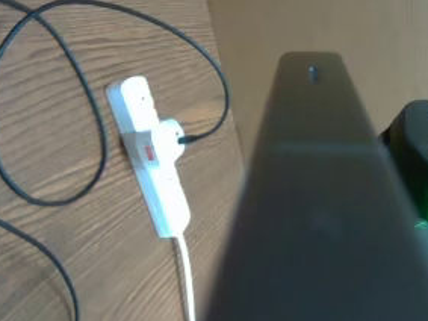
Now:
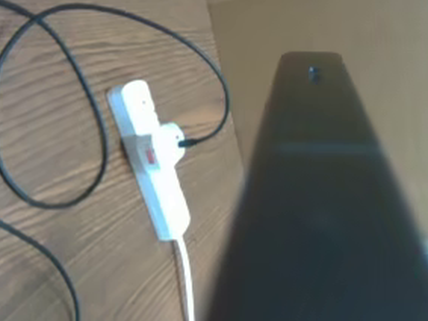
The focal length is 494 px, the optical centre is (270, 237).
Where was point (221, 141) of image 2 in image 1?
[221, 138]
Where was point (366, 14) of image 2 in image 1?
[367, 9]
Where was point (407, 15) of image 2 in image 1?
[409, 10]
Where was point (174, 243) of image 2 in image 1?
[174, 240]
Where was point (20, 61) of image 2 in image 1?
[17, 57]
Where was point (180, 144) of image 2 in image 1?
[180, 141]
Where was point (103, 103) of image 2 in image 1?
[102, 100]
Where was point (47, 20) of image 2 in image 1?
[45, 15]
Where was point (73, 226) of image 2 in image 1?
[72, 223]
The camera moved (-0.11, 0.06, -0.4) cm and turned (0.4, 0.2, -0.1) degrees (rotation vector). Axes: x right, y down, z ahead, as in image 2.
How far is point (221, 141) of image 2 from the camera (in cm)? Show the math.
Match in image 1: (221, 138)
Lens distortion: small
With the camera's turn undone = (221, 138) rotated by (-0.4, -0.2, 0.1) degrees = (219, 141)
Shift in x = 219 − 221 = -2 px, too small to triangulate
Depth by eye ≈ 88.4 cm
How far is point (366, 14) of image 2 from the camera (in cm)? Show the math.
Match in image 1: (367, 9)
Lens distortion: small
With the camera's turn undone = (367, 9) rotated by (-0.4, -0.2, 0.1) degrees = (365, 13)
Shift in x = 365 − 366 = -1 px, too small to triangulate
Depth by eye ≈ 81.0 cm
